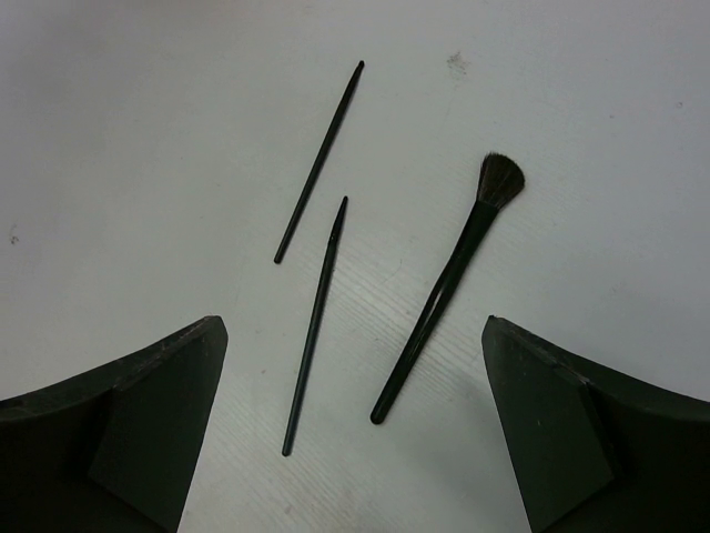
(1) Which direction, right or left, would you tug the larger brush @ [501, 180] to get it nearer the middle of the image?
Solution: left
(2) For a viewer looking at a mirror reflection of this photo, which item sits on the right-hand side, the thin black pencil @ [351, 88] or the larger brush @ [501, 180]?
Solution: the thin black pencil
